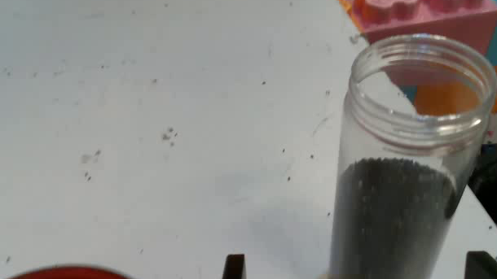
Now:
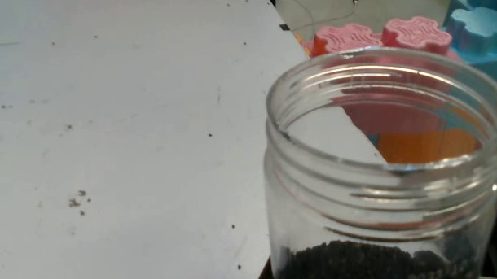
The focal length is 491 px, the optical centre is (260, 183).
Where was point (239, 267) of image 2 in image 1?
[288, 178]
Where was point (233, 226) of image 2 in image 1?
[283, 150]
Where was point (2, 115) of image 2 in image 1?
[101, 73]
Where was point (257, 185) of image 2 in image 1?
[302, 121]
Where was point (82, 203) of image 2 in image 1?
[171, 137]
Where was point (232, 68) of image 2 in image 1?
[280, 26]
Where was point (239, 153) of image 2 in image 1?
[288, 96]
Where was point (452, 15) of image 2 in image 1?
out of view
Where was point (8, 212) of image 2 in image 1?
[118, 144]
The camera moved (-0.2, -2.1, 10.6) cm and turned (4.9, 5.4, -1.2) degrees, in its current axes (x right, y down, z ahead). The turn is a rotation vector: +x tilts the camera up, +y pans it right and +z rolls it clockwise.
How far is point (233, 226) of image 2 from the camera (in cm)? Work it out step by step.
Same point in image 1: (283, 150)
Lens distortion: small
Corrected for the turn = (283, 150) rotated by (-4.9, -5.4, 1.2) degrees = (237, 192)
Disparity in y = 192 - 226 = -34 px
Pixels from centre = 192 - 183 = 9 px
Depth = (focal length * move down - pixels from centre * move ahead) / disparity = (491 * (-2.1) - 9 * 10.6) / (-34) = (-1031.1 - 95.4) / (-34) = -1126.5 / (-34) = 33.1 cm
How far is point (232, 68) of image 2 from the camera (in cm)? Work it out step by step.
Same point in image 1: (280, 26)
Lens distortion: small
Corrected for the turn = (280, 26) rotated by (-4.9, -5.4, 1.2) degrees = (237, 71)
Disparity in x = 237 - 232 = 5 px, too small to triangulate
Depth by eye ~ 48.8 cm
